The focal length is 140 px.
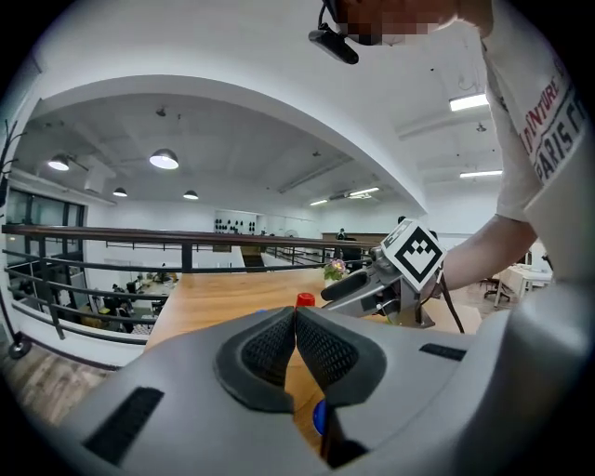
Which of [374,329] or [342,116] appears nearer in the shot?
[374,329]

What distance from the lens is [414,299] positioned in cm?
13.7

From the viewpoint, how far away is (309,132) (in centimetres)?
123.8

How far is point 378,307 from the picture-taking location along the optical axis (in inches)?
6.36

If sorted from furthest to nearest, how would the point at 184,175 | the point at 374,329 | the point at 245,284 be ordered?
the point at 184,175
the point at 245,284
the point at 374,329

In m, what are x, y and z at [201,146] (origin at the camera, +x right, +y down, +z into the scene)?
(-2.454, -2.426, 2.872)

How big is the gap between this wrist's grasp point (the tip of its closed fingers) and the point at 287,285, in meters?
0.56

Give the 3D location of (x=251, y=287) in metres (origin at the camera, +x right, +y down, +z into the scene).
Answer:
(-0.190, 0.213, 0.578)

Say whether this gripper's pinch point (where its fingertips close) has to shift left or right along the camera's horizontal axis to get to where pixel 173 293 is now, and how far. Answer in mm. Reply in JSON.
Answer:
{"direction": "left", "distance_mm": 448}

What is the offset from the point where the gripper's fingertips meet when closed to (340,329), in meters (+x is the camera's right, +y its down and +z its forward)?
(0.017, -0.003, -0.042)

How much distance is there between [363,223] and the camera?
4833 millimetres

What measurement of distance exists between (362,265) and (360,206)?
10.583 feet

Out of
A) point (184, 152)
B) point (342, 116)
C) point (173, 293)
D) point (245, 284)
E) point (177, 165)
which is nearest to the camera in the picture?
point (173, 293)

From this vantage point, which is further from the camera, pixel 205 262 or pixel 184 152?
pixel 205 262

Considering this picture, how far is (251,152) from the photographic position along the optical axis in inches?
133.72

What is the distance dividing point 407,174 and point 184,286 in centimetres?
392.8

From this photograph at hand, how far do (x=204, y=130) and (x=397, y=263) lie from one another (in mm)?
3952

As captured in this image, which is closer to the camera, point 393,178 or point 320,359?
point 320,359

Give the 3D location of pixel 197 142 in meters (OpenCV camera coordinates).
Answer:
(-2.462, -2.436, 2.704)

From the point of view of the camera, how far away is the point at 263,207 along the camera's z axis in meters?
5.45

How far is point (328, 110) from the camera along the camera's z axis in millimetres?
1167

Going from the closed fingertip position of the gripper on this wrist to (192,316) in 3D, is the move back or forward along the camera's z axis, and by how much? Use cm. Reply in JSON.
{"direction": "forward", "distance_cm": 19.2}

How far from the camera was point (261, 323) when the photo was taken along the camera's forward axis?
78 millimetres

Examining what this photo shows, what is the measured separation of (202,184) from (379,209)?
6492 millimetres

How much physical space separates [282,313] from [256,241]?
86.0 centimetres

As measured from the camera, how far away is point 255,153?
11.246 feet

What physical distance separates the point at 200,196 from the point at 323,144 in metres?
4.49
